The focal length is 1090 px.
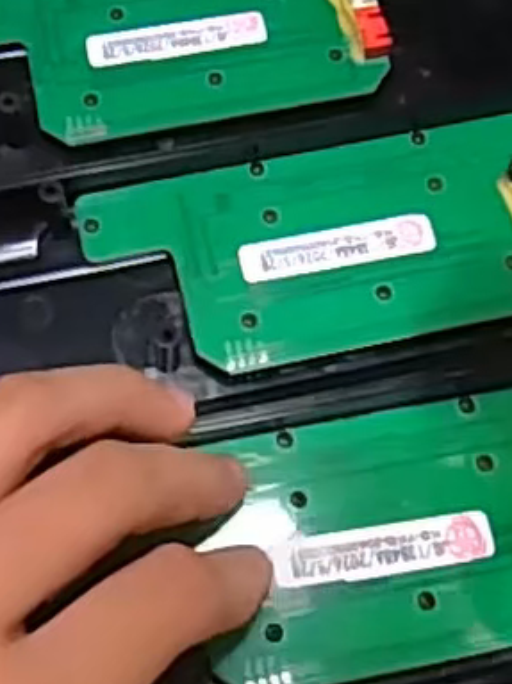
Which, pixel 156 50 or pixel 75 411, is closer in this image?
pixel 75 411

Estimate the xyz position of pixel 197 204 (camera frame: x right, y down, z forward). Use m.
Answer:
(-0.015, -0.035, 0.275)

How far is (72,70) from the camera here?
0.283 meters

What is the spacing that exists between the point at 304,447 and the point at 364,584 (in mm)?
33

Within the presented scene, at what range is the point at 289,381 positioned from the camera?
10.64 inches

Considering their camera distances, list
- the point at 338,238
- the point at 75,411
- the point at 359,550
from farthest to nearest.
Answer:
the point at 338,238 → the point at 359,550 → the point at 75,411

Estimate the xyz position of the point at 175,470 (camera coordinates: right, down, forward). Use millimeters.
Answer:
(-16, 25, 214)

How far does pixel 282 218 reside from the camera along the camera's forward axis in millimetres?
275

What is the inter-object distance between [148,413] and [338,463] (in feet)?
0.168

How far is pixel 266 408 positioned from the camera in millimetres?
260

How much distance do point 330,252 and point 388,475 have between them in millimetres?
56

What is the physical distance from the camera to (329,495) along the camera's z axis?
0.831ft

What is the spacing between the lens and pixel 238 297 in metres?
0.267

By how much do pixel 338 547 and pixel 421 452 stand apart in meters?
0.030

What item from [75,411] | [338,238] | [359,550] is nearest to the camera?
[75,411]

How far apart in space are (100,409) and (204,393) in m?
0.052

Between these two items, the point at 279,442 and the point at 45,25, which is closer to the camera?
the point at 279,442

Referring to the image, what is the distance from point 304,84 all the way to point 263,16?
2.4 centimetres

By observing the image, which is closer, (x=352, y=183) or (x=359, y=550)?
(x=359, y=550)

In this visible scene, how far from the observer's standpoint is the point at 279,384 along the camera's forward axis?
27.0cm

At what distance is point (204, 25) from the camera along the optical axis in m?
0.291

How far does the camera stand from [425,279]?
0.271 meters

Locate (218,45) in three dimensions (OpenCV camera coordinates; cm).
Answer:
(-1.0, -8.1, 29.1)
